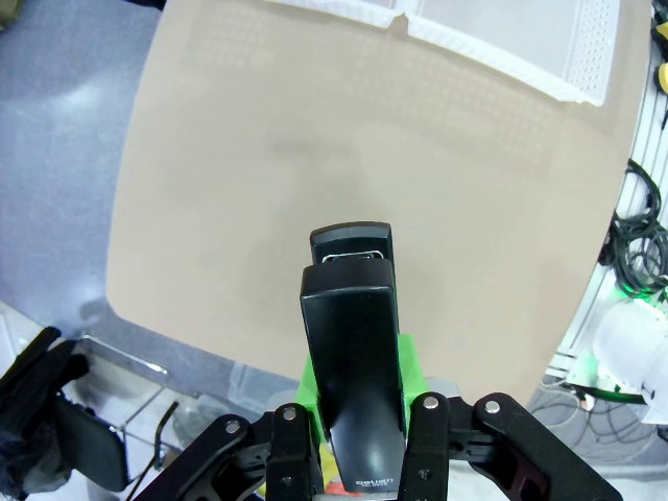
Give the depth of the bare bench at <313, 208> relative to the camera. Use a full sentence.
The distance from the camera to the bare bench at <313, 208> is 0.406 m.
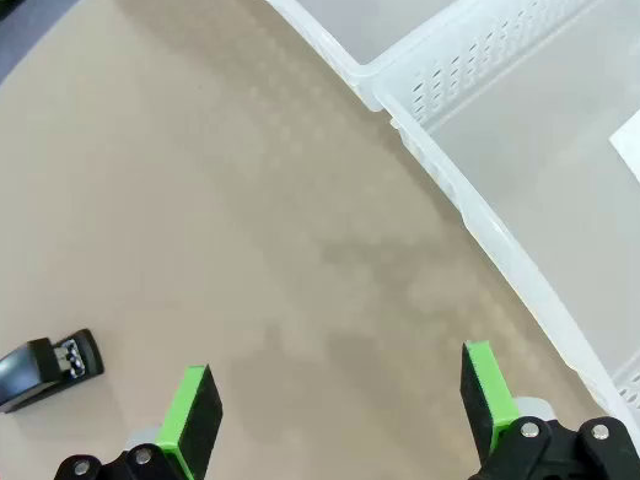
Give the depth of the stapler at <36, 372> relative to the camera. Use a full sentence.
The distance from the camera to the stapler at <36, 372> is 0.220 m.
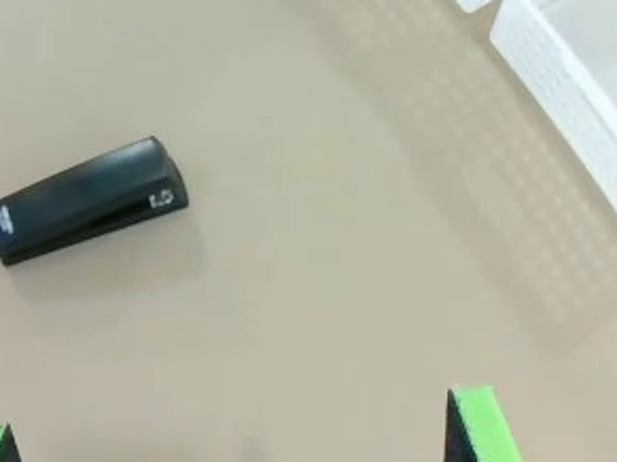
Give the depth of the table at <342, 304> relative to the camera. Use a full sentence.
The distance from the camera to the table at <342, 304> is 0.462 m.
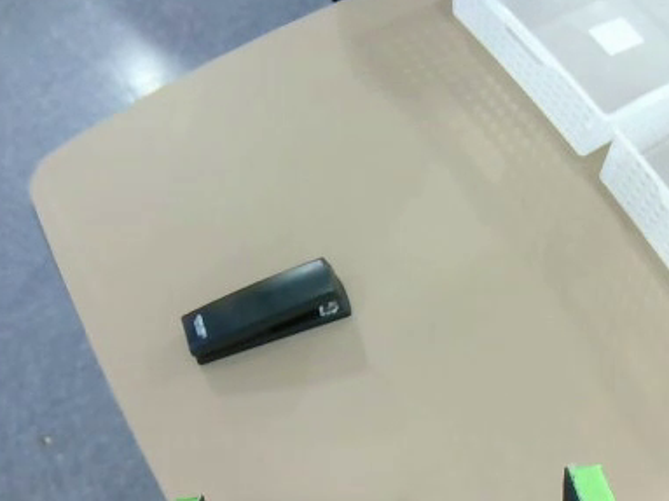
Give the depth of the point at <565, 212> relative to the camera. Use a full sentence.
The distance from the camera to the point at <565, 212> is 0.495 m.
